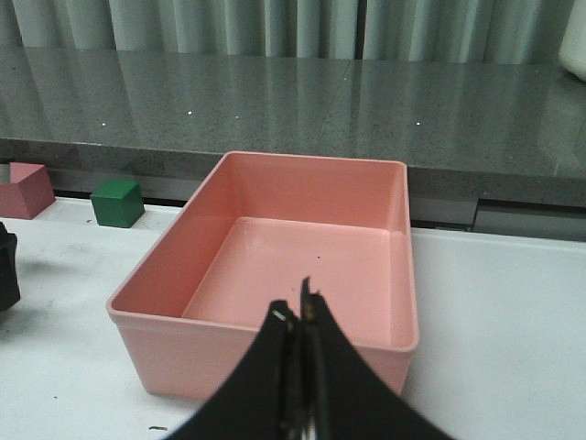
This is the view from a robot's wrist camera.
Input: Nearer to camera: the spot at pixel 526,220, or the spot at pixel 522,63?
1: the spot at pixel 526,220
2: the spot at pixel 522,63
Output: 1
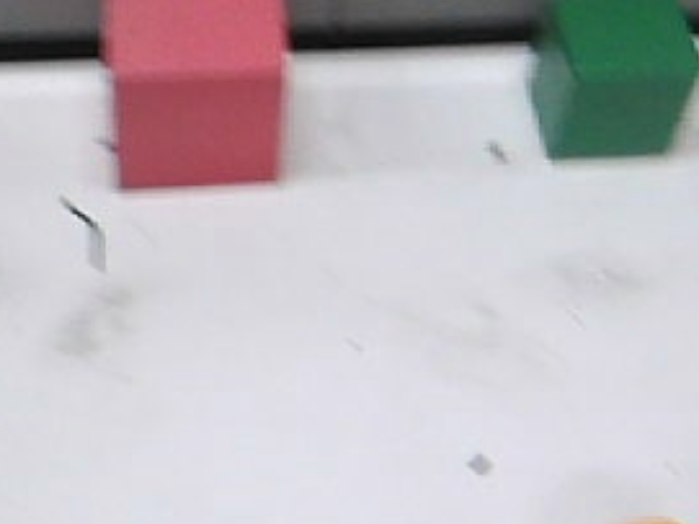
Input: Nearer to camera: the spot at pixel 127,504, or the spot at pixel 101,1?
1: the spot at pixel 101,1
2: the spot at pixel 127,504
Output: 2
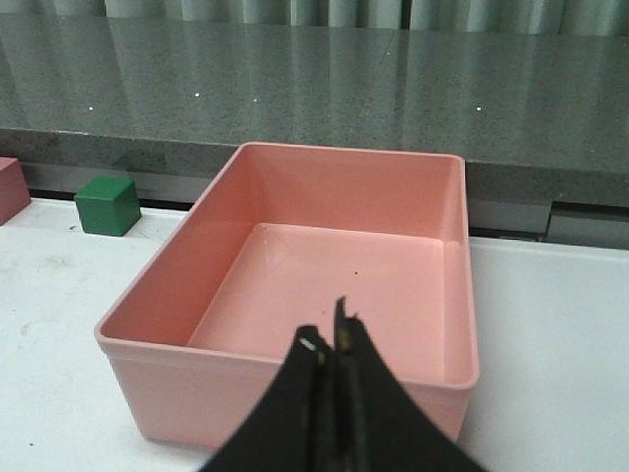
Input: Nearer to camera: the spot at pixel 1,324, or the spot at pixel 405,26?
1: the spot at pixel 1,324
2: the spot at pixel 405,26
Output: 1
